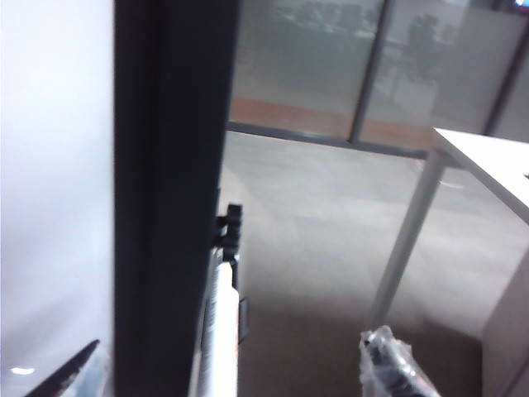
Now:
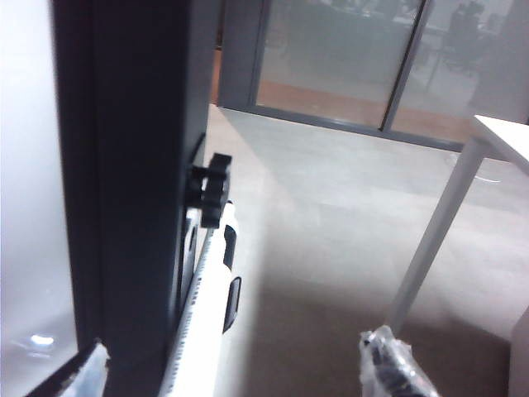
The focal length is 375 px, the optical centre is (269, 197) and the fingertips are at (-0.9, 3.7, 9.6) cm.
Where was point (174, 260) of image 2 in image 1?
[204, 292]
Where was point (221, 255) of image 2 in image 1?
[229, 280]
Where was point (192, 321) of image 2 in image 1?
[212, 339]
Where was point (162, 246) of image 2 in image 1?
[195, 283]
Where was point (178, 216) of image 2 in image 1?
[208, 258]
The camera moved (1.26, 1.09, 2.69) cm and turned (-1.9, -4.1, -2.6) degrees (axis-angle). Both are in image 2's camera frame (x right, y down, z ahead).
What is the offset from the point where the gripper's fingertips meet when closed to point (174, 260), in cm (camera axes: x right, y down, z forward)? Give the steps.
In image 1: (204, 292)
Lens distortion: small
Corrected for the turn = (204, 292) rotated by (1.9, 4.1, 2.6) degrees = (228, 276)
Disparity in x = 228 - 174 = 54 px
Pixels from centre = 228 - 269 = -41 px
Depth = (focal length · move right - pixels from centre · move ahead) / disparity = (375 · 1.26 - (-41) · 2.69) / 54 = (472.5 - (-110.29)) / 54 = 582.79 / 54 = 10.8 cm
Right of the camera = (x - centre x) · depth / focal length = (174 - 269) · 10.8 / 375 = -2.7 cm
Down from the camera = (y - centre y) · depth / focal length = (260 - 197) · 10.8 / 375 = 1.8 cm
Offset = (right, down, depth) - fingertips = (-2.7, 1.8, 10.8) - (-0.9, 3.7, 9.6) = (-1.8, -1.9, 1.2) cm
Would closing now pinch that exact spot? no
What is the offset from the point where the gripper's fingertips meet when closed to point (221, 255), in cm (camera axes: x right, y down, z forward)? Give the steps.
In image 1: (229, 280)
Lens distortion: small
Corrected for the turn = (229, 280) rotated by (1.9, 4.1, 2.6) degrees = (253, 265)
Disparity in x = 253 - 221 = 32 px
Pixels from centre = 253 - 269 = -16 px
Depth = (focal length · move right - pixels from centre · move ahead) / disparity = (375 · 1.26 - (-16) · 2.69) / 32 = (472.5 - (-43.04)) / 32 = 515.54 / 32 = 16.1 cm
Right of the camera = (x - centre x) · depth / focal length = (221 - 269) · 16.1 / 375 = -2.1 cm
Down from the camera = (y - centre y) · depth / focal length = (255 - 197) · 16.1 / 375 = 2.5 cm
Offset = (right, down, depth) - fingertips = (-2.1, 2.5, 16.1) - (-0.9, 3.7, 9.6) = (-1.2, -1.2, 6.5) cm
Would closing now pinch that exact spot? no
